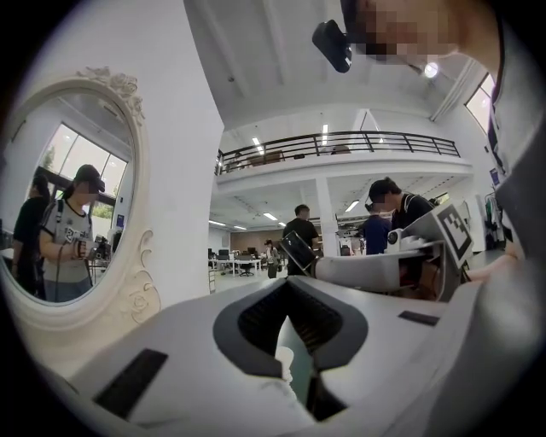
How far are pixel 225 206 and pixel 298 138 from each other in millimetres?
2791

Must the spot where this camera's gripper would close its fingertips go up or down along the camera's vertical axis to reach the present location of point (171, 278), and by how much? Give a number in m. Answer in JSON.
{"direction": "down", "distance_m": 0.182}

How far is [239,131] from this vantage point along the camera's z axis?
146.03 inches

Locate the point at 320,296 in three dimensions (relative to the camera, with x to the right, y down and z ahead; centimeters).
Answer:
(2.5, 5.0, 7.1)

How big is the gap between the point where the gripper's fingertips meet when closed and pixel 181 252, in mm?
552

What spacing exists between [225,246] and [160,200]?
4.778m

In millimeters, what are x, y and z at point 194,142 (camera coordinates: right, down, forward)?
(-453, -393, 544)

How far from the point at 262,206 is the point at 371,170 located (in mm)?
3056

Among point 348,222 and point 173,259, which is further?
point 348,222

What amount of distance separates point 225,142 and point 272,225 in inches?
135.38

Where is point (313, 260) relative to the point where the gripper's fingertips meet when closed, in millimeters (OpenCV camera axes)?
(25, -11, 10)

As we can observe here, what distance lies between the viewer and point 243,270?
4.408m

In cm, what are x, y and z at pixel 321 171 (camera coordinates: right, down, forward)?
(80.7, -92.2, 239.4)

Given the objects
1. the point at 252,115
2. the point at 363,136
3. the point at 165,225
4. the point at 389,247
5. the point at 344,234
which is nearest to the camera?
the point at 389,247

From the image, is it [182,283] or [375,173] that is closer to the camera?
[182,283]

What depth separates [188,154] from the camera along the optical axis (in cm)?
51.6

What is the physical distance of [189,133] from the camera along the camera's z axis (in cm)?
50.6

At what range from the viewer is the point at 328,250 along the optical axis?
2132 millimetres

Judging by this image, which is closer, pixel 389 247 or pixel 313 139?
pixel 389 247

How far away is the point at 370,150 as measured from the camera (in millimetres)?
2496

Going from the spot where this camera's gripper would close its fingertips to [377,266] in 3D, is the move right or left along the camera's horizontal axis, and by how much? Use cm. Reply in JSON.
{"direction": "right", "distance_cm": 6.5}

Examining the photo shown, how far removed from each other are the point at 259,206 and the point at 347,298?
398.2 centimetres

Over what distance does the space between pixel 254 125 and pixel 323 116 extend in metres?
2.261

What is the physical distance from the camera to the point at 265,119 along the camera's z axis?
3306mm

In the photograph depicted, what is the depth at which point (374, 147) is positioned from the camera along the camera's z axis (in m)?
2.544

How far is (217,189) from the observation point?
2.788m

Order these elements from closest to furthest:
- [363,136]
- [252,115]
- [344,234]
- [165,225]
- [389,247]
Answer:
[389,247] → [165,225] → [344,234] → [363,136] → [252,115]
